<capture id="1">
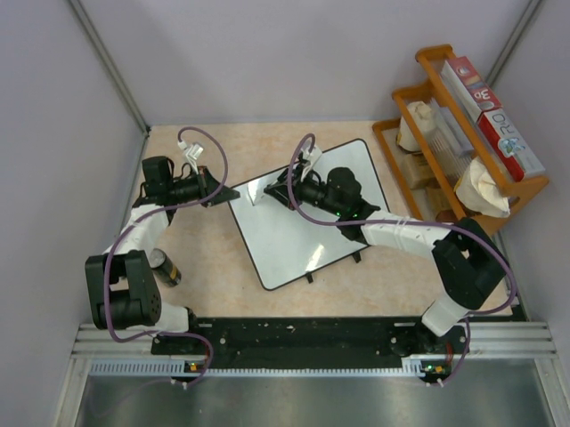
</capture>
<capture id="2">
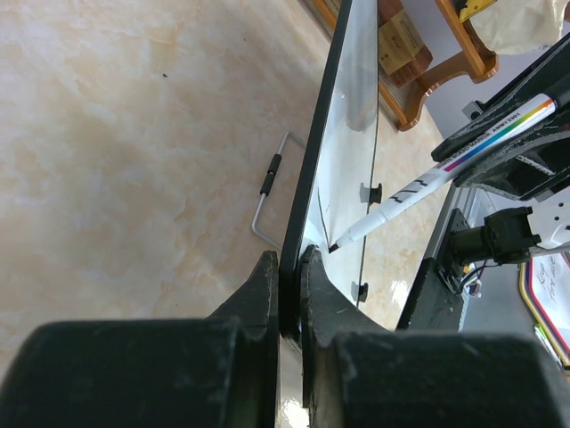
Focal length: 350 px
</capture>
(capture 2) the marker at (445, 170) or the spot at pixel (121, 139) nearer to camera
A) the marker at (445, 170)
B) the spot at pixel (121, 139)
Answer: A
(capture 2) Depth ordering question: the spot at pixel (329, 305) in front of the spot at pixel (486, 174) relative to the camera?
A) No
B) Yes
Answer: B
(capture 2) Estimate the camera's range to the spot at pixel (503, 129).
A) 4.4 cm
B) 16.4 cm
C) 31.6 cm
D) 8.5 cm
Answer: B
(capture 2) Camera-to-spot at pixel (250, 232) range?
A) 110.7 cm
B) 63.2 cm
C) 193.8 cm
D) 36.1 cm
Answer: D
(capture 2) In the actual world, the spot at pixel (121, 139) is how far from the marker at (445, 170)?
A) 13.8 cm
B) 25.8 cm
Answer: B
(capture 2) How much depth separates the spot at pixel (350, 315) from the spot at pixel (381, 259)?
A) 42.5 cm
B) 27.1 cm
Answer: A
